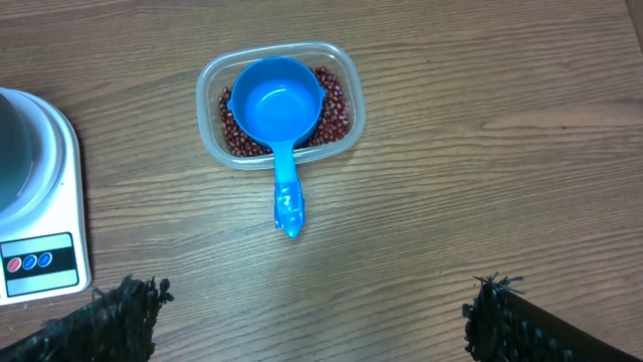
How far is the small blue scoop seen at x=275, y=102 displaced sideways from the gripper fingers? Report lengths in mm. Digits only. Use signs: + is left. 49
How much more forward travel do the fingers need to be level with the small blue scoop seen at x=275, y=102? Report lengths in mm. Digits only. 287
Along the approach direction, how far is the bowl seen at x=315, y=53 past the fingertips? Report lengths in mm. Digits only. 287
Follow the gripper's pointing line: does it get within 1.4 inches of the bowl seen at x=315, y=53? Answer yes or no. no
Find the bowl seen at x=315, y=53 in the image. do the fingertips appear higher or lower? lower
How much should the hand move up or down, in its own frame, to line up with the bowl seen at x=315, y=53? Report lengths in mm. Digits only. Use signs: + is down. -50
